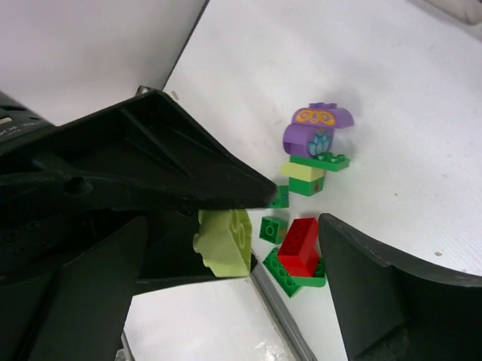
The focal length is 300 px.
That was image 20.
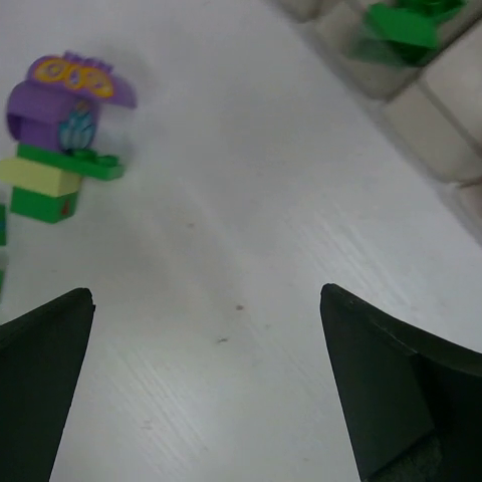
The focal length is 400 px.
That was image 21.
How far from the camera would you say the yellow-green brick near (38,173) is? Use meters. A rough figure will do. About 0.26 m from the camera.
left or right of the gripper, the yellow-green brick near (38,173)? Should be left.
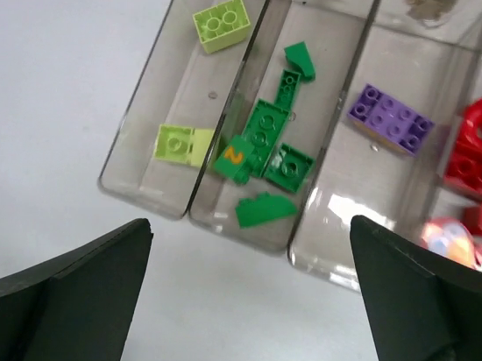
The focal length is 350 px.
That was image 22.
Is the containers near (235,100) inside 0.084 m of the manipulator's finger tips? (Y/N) N
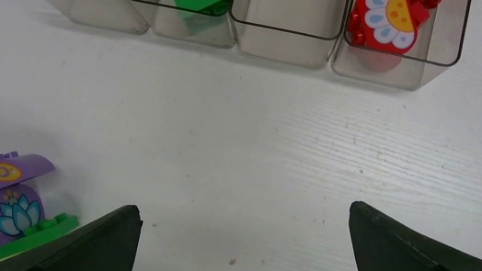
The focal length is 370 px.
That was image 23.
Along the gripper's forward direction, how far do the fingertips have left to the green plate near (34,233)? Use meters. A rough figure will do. It's 0.05 m.
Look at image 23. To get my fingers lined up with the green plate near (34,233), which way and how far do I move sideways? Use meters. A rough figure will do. Something like 0.16 m left.
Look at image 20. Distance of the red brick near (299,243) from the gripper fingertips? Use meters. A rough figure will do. About 0.22 m from the red brick near (299,243).
